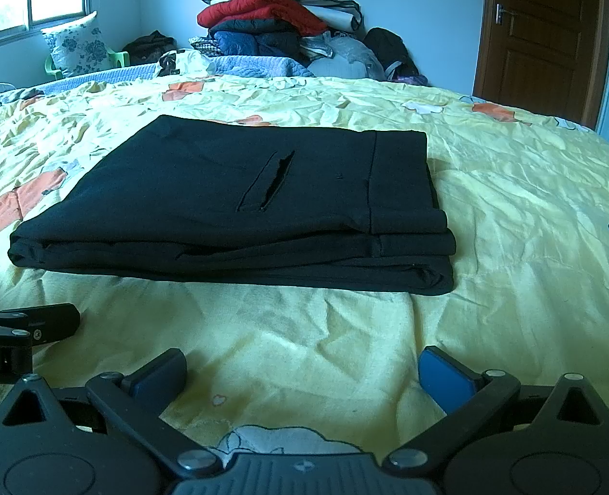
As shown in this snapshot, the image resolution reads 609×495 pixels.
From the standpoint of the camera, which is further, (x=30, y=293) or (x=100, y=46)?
(x=100, y=46)

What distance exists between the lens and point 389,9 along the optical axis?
1.92m

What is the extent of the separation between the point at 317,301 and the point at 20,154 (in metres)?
0.50

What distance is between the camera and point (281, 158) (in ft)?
0.83

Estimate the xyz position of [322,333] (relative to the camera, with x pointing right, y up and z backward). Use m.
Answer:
(0.008, -0.038, -0.156)

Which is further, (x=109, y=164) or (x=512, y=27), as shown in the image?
(x=512, y=27)

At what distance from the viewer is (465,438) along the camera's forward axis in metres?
0.06

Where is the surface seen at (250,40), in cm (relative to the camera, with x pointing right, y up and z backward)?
(-27.3, 105.1, -159.8)

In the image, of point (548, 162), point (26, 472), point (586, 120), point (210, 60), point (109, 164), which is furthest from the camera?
point (586, 120)

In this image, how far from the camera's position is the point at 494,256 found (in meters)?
0.20

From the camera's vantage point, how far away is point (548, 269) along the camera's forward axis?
0.19 m

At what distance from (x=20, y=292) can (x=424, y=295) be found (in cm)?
24.1

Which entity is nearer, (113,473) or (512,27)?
(113,473)

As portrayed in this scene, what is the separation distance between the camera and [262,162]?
0.25 metres

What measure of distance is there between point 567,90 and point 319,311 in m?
2.56

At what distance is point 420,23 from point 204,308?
95.53 inches

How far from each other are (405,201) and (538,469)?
0.582ft

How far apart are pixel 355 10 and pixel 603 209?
2133mm

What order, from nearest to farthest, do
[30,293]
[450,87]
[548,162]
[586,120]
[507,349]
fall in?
[507,349] < [30,293] < [548,162] < [586,120] < [450,87]

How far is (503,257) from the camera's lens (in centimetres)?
19.8

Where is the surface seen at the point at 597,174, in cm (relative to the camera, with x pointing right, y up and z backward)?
(35.8, 9.6, -32.6)

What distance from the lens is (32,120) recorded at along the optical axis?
21.12 inches

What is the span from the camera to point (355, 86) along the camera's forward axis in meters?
0.61
